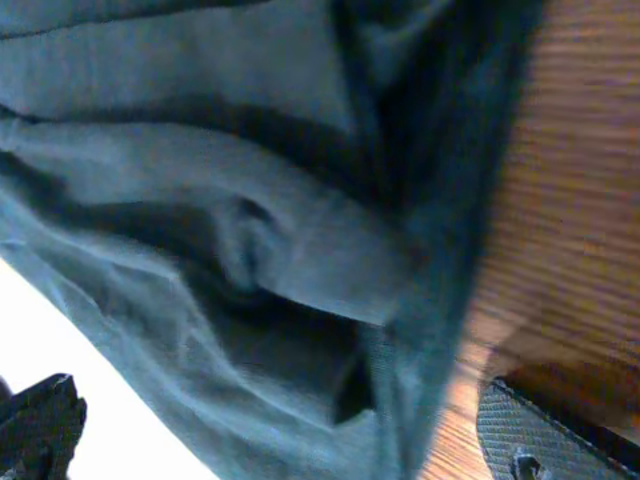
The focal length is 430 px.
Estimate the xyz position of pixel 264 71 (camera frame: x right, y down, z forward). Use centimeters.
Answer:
(-1.4, -4.3, 10.9)

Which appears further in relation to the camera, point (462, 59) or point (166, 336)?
point (166, 336)

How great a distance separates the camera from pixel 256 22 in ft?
0.346

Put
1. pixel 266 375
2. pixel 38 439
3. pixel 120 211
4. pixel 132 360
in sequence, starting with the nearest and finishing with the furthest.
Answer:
1. pixel 38 439
2. pixel 266 375
3. pixel 120 211
4. pixel 132 360

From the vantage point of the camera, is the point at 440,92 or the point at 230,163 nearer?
the point at 440,92

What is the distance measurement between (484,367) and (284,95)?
80mm

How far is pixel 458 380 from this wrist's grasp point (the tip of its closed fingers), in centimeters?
4.2

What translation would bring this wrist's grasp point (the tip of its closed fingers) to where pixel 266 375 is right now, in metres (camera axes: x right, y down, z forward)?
(-0.006, 0.001, 0.019)

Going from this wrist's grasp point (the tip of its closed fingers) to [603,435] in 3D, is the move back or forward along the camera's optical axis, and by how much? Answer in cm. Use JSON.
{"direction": "back", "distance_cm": 2.4}

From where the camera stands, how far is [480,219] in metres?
0.092

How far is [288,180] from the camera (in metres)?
0.102

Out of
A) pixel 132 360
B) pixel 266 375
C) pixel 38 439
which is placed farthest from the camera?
pixel 132 360

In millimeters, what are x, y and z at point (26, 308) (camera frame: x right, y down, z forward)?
(-257, 60, 355)

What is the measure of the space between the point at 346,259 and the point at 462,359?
0.122 ft

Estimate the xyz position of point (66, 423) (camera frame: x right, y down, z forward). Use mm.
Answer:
(-52, 38, 85)

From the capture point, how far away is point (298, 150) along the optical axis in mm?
111

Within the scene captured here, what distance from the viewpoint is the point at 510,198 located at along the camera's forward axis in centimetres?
8.8

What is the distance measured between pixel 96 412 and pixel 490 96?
0.321 metres

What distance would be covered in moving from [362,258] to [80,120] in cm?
15.1

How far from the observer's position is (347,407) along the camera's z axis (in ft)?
0.361

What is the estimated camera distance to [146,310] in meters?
0.185

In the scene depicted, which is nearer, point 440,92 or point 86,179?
point 440,92

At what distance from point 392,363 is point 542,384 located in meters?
0.033

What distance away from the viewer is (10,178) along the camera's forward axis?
22.0cm

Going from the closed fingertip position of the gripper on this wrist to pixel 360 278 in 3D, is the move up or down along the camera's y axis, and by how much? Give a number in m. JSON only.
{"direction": "up", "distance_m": 0.027}

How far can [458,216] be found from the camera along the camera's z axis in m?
0.095
